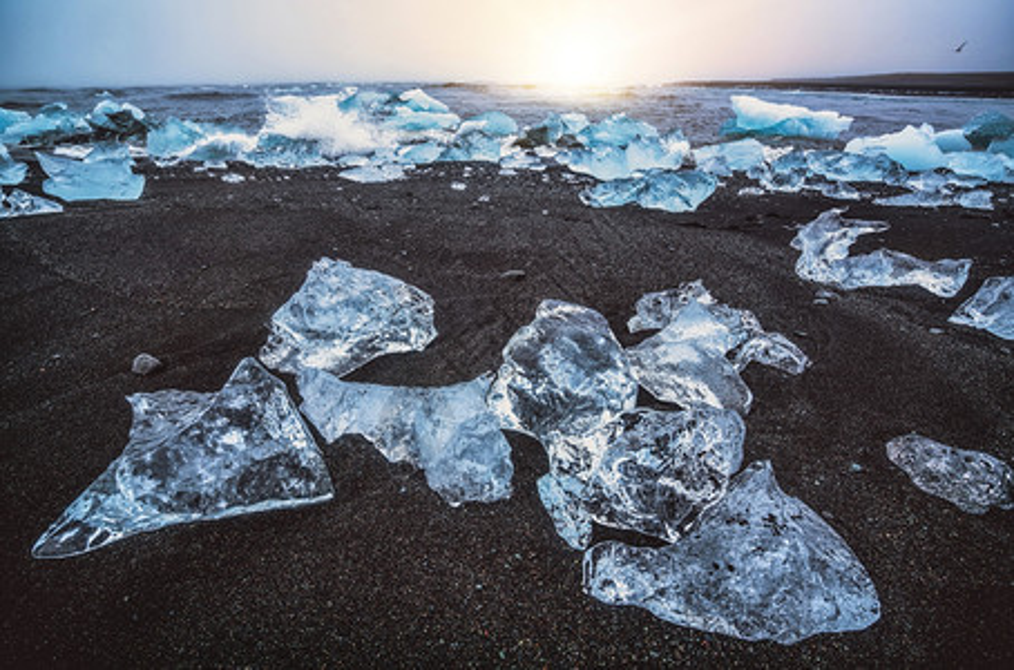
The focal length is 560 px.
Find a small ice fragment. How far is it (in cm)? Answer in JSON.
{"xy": [744, 570], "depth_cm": 91.1}
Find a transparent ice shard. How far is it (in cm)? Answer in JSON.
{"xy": [197, 465], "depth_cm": 102.5}
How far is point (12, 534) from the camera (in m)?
0.99
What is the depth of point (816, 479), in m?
1.14
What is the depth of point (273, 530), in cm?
101.2
